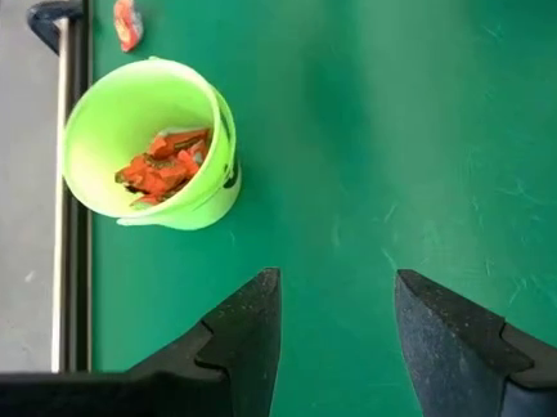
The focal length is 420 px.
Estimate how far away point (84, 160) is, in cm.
37.7
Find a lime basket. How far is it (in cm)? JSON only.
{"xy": [151, 142], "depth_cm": 44.1}
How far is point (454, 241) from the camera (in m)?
0.40
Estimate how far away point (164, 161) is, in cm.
41.9
